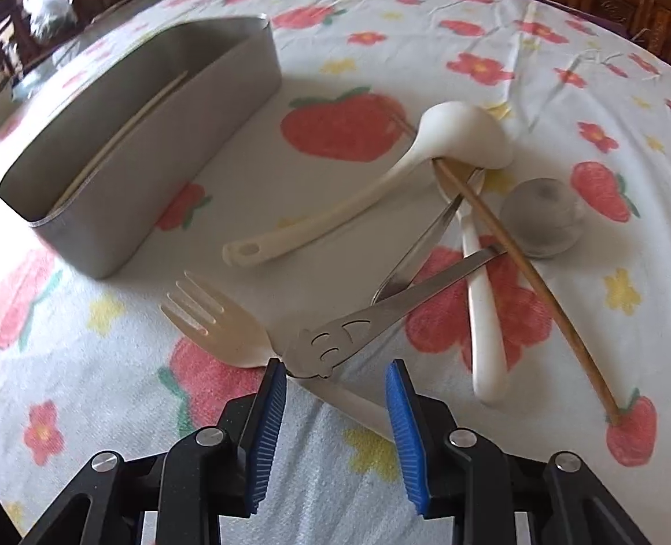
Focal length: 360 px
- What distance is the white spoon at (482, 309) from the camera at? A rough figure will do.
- The camera is 14 centimetres from the white spoon at (482, 309).
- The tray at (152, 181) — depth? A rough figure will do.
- Maybe 17 centimetres.
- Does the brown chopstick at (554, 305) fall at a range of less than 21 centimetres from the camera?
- yes
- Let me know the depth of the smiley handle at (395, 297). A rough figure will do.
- The smiley handle at (395, 297) sits about 14 centimetres away.
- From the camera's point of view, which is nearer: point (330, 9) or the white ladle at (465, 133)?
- That's the white ladle at (465, 133).
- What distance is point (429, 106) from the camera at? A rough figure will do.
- 22 centimetres, roughly.
